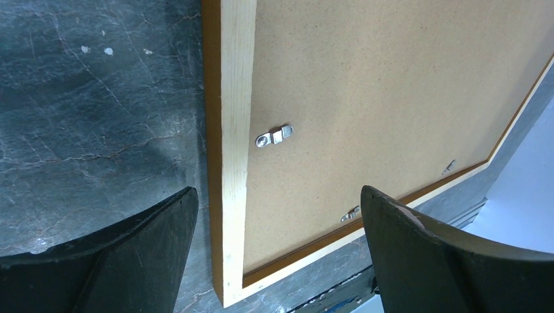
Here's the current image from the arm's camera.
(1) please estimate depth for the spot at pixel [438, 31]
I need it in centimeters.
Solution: 19.9cm.
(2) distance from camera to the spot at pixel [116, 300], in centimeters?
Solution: 7.5cm.
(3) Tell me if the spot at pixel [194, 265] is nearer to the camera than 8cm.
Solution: No.
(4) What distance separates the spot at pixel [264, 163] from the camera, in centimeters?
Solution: 16.7cm.
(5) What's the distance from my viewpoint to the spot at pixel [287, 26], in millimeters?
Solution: 130mm.
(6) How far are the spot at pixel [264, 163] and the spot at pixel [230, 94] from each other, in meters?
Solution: 0.055m.
